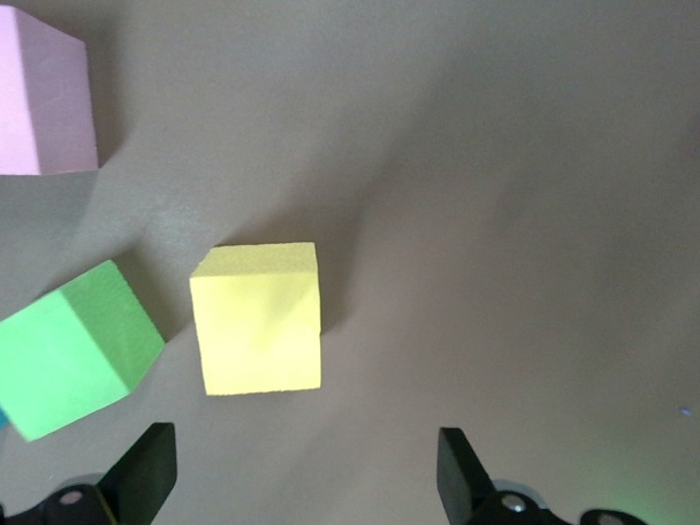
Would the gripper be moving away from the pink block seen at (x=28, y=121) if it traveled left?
Nope.
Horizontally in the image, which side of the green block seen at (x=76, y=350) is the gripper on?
Right.
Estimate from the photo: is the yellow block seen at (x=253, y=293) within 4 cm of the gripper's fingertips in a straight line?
Nope.
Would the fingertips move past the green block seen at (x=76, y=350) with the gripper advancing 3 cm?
Nope.
